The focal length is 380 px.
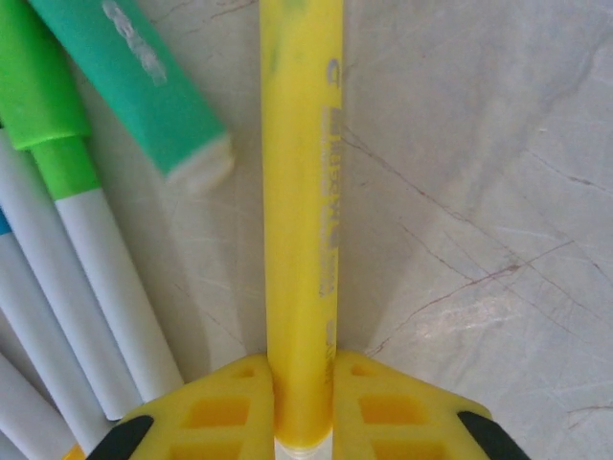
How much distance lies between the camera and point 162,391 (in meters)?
0.086

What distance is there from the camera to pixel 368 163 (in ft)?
0.266

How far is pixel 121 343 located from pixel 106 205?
0.100ft

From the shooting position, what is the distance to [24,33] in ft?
0.221

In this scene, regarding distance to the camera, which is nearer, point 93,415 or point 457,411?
point 457,411

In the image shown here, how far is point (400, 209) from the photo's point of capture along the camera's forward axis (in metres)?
0.083

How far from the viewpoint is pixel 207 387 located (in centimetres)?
7.2

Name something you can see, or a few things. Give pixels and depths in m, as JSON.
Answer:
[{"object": "bright green pen cap", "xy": [34, 86], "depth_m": 0.068}, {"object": "all-yellow pen", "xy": [299, 192], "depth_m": 0.070}]

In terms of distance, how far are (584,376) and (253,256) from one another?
0.088m

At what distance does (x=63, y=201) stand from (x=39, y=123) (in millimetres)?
15

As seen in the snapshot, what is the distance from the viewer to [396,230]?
8.5cm

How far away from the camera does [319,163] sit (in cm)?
6.9

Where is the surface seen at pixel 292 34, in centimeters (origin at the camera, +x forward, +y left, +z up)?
(6.4, 0.1, 3.4)

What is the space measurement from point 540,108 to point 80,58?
0.298 ft

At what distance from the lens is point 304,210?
0.232ft

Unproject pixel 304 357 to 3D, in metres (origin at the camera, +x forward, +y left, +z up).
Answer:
(0.078, -0.001, -0.026)
